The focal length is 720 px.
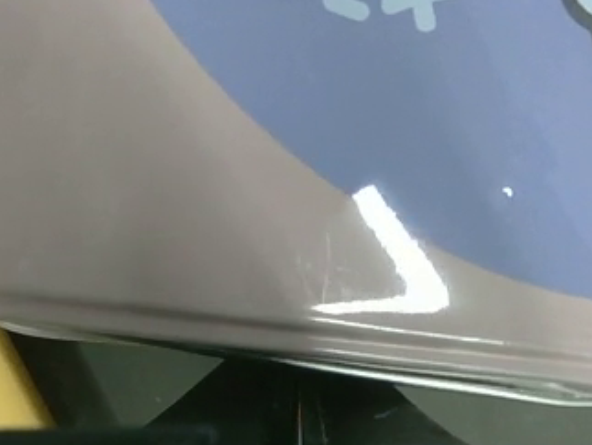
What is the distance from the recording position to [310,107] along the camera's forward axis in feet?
0.300

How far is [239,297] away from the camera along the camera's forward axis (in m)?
0.090

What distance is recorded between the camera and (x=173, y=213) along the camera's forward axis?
9.0cm

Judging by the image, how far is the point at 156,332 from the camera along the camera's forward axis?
0.090 metres

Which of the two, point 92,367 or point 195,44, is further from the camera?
point 92,367

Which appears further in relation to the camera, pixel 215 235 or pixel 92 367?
pixel 92 367

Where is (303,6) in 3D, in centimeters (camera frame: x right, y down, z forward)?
(0.1, -2.8, 9.2)

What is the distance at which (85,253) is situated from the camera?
0.294 feet

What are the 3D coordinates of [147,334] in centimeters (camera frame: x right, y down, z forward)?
(-1.9, 1.4, 9.1)

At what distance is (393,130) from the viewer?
9.2 centimetres

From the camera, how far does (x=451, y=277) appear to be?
9.1cm

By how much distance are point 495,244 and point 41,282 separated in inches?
2.27

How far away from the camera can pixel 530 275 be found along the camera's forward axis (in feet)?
0.301

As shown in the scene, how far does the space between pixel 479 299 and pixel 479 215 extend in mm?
11

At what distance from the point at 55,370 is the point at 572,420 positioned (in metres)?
0.114

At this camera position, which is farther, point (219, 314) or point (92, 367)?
point (92, 367)

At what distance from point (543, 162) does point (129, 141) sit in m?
0.053
